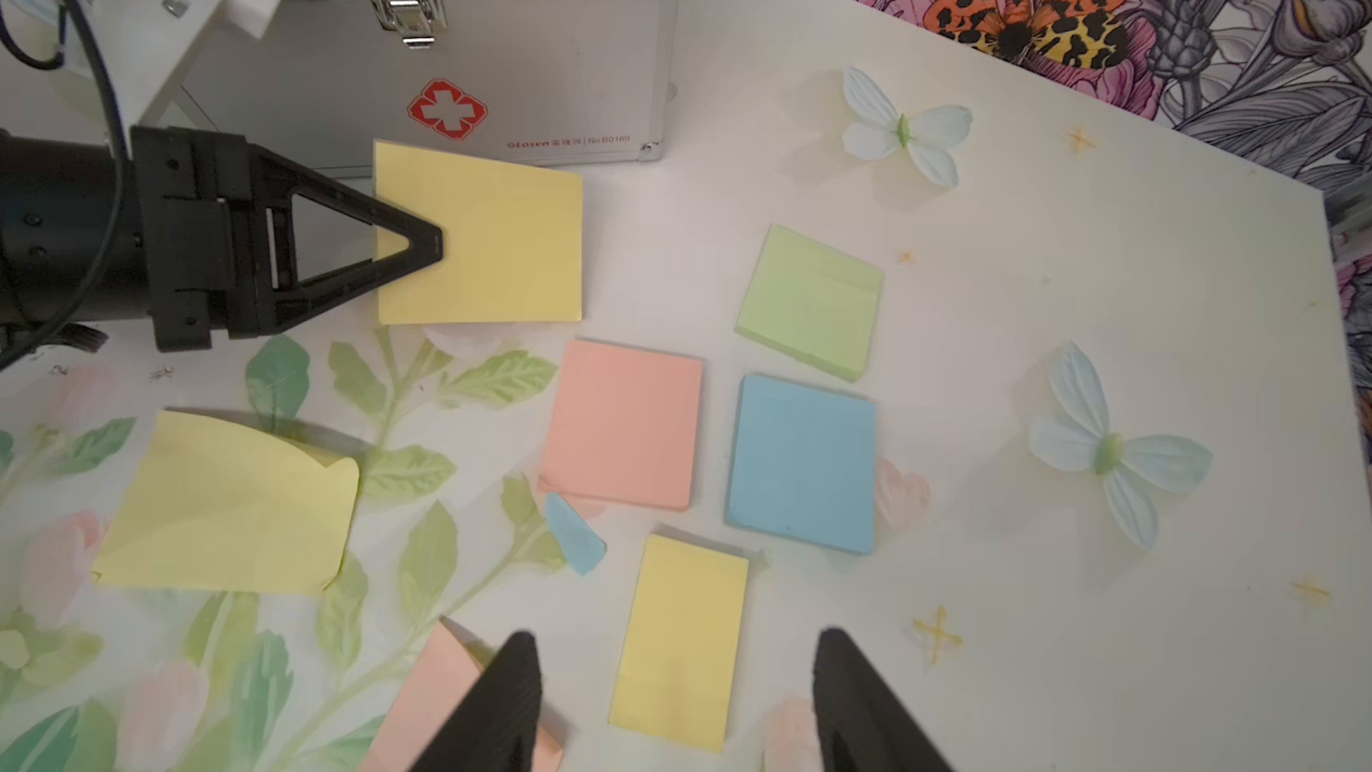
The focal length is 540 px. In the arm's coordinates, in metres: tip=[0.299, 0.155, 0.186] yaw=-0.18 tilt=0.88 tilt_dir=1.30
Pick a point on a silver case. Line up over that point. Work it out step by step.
Silver case: at (505, 4)
Where the gripper would land: (641, 613)
Gap right in the image ≈ -0.073 m
Gap up in the image ≈ 0.235 m
Image right, in the arm's axes = (cos(yaw), sin(yaw)) = (cos(-0.18), sin(-0.18)) = (0.984, -0.179)
Image up, in the arm's axes = (-sin(yaw), cos(yaw)) = (0.179, 0.984)
Move = gap right × image right + gap up × image up = -0.073 × (0.984, -0.179) + 0.235 × (0.179, 0.984) = (-0.030, 0.244) m
New position = tip + move = (0.299, 0.155) + (-0.030, 0.244) = (0.269, 0.399) m
Distance to move = √((-0.030)² + 0.244²) = 0.246 m
Already lined up (within 0.02 m)? 0.246 ≥ 0.02, so no
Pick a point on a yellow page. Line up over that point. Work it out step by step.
Yellow page: at (497, 239)
Where the gripper would land: (641, 613)
Gap right in the image ≈ -0.082 m
Gap up in the image ≈ 0.166 m
Image right, in the arm's axes = (cos(yaw), sin(yaw)) = (cos(-0.18), sin(-0.18)) = (0.984, -0.179)
Image up, in the arm's axes = (-sin(yaw), cos(yaw)) = (0.179, 0.984)
Move = gap right × image right + gap up × image up = -0.082 × (0.984, -0.179) + 0.166 × (0.179, 0.984) = (-0.051, 0.178) m
New position = tip + move = (0.299, 0.155) + (-0.051, 0.178) = (0.248, 0.333) m
Distance to move = √((-0.051)² + 0.178²) = 0.185 m
Already lined up (within 0.02 m)? 0.185 ≥ 0.02, so no
